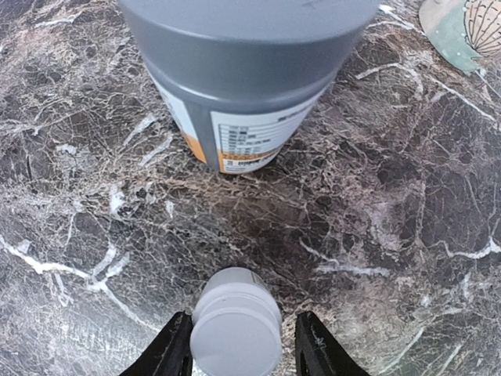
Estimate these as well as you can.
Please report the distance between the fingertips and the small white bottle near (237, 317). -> 0.025 m
